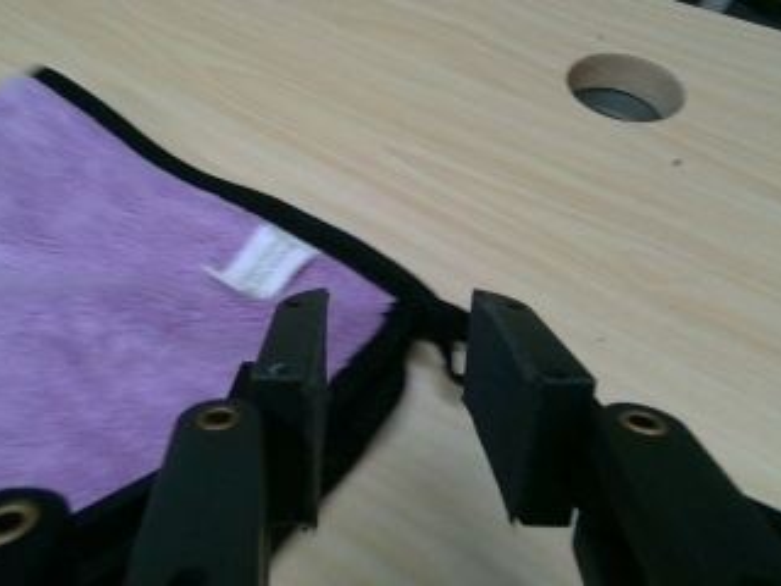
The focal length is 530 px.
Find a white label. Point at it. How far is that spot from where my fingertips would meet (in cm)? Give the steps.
Where the fingertips would meet: at (387, 333), depth: about 11.2 cm
White label: at (259, 260), depth: about 16.8 cm
Forward = object depth - fingertip depth = 16.8 - 11.2 = 5.6 cm
Right of the fingertips: about -3.6 cm
Down from the fingertips: about -1.9 cm
Distance = sqrt(forward^2 + right^2 + down^2) = sqrt(5.6^2 + (-3.6)^2 + (-1.9)^2) = 6.9 cm
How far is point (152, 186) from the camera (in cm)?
19.0
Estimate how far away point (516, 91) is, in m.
0.23
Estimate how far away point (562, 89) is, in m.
0.23
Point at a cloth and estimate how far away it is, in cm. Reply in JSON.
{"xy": [13, 282], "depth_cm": 16.8}
